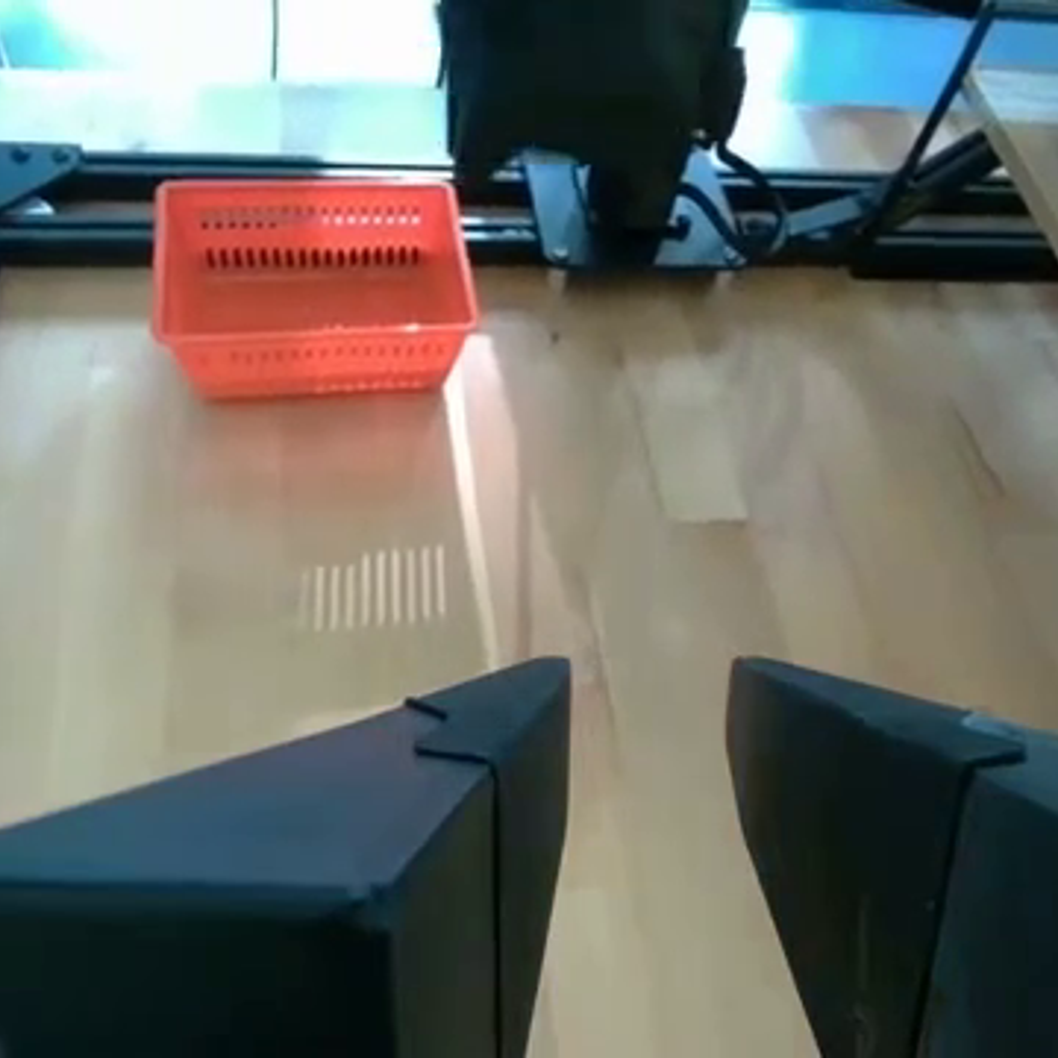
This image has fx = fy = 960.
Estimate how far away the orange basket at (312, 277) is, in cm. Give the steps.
True span ≈ 11.7 cm
Edges: (311, 183), (315, 392)
Span in pixels = √((315 - 311)² + (392 - 183)²) = 209 px
Depth = focal length · true span / span in pixels = 960 · 11.7 / 209 = 53.7 cm
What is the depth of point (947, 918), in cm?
6.1
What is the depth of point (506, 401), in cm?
54.0
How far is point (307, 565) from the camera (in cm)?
46.2
